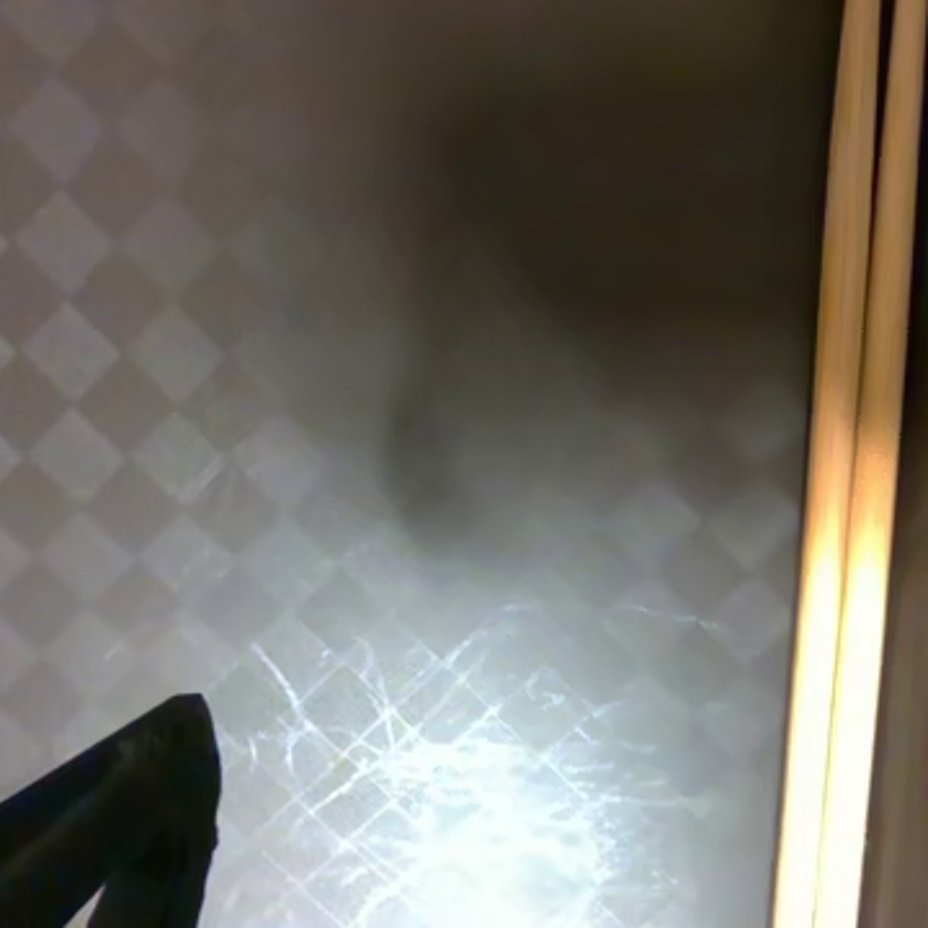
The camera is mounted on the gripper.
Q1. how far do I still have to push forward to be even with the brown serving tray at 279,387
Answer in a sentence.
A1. Measured along the approach axis, the fingertips are short of the brown serving tray at 279,387 by 6.3 centimeters.

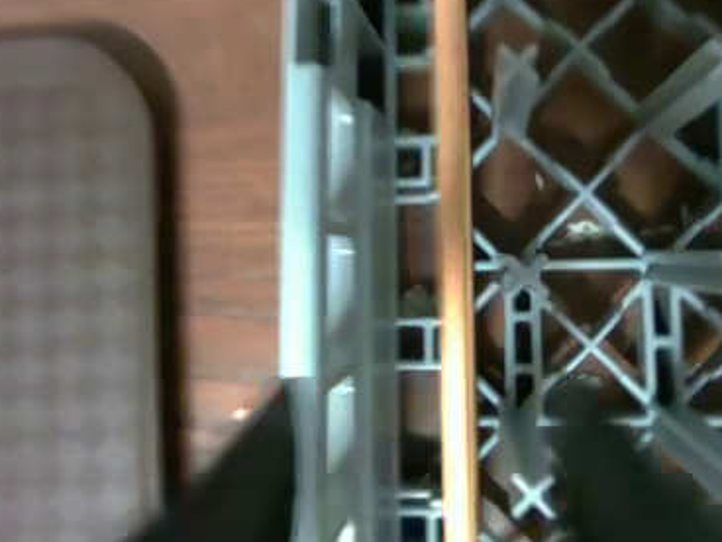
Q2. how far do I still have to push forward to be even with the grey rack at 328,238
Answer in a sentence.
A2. Measured along the approach axis, the fingertips are short of the grey rack at 328,238 by 7.5 centimeters.

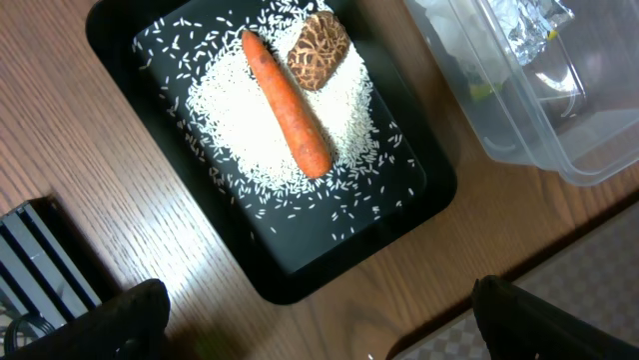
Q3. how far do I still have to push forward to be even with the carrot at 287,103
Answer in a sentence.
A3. Measured along the approach axis, the fingertips are short of the carrot at 287,103 by 19.3 centimeters.

